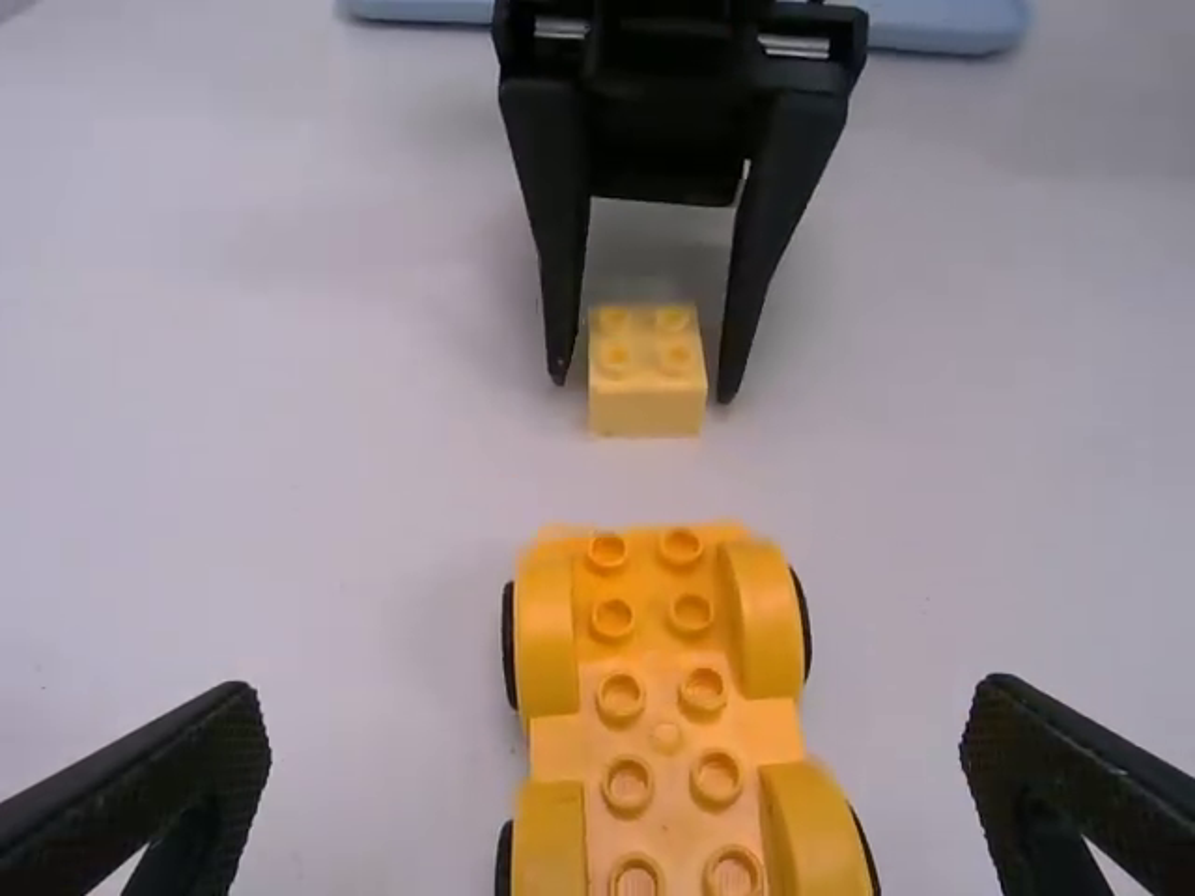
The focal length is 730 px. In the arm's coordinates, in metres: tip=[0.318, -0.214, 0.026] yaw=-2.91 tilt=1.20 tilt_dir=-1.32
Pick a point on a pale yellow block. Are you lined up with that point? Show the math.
Pale yellow block: pixel (648, 387)
Where the gripper would land if lowered vertically: (631, 812)
Gap right in the image ≈ 0.006 m
Gap up in the image ≈ 0.109 m
Image right, in the arm's axes = (cos(yaw), sin(yaw)) = (cos(-2.91), sin(-2.91)) = (-0.973, -0.230)
Image up, in the arm's axes = (-sin(yaw), cos(yaw)) = (0.230, -0.973)
Move = gap right · image right + gap up · image up = 0.006 · (-0.973, -0.230) + 0.109 · (0.230, -0.973) = (0.019, -0.107) m
Target = tip + move = (0.318, -0.214) + (0.019, -0.107) = (0.337, -0.321) m
Length of the move = √(0.019² + (-0.107)²) = 0.109 m
Lined up (within 0.02 m)? 0.109 ≥ 0.02, so no
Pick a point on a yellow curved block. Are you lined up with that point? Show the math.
Yellow curved block: pixel (811, 839)
Where the gripper would land if lowered vertically: (631, 812)
Gap right in the image ≈ 0.028 m
Gap up in the image ≈ -0.008 m
Image right, in the arm's axes = (cos(yaw), sin(yaw)) = (cos(-2.91), sin(-2.91)) = (-0.973, -0.230)
Image up, in the arm's axes = (-sin(yaw), cos(yaw)) = (0.230, -0.973)
Move = gap right · image right + gap up · image up = 0.028 · (-0.973, -0.230) + (-0.008) · (0.230, -0.973) = (-0.029, 0.001) m
Target = tip + move = (0.318, -0.214) + (-0.029, 0.001) = (0.289, -0.213) m
Length of the move = √((-0.029)² + 0.001²) = 0.029 m
Lined up (within 0.02 m)? 0.029 ≥ 0.02, so no
